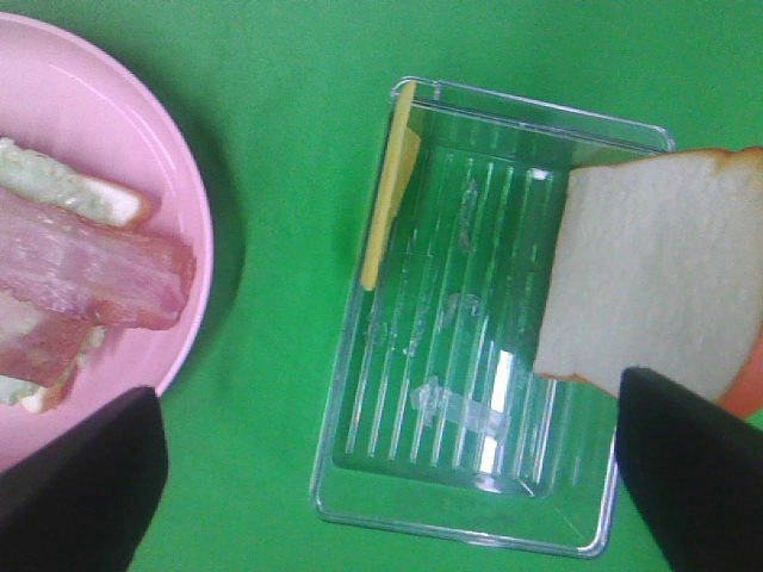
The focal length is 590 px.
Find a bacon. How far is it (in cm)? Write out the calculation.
Position in the image: (69, 265)
Edge pixels: (72, 316), (99, 225)
Span in pixels = √((99 - 72)² + (316 - 225)²) = 95 px
Physical span ≈ 4.2 cm
Distance = focal length × physical span / span in pixels = 590 × 4.2 / 95 = 26.1 cm
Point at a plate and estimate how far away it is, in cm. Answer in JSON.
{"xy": [73, 104], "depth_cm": 28.5}
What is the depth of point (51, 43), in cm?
26.9
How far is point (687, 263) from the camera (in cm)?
21.7
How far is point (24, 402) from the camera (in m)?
0.268
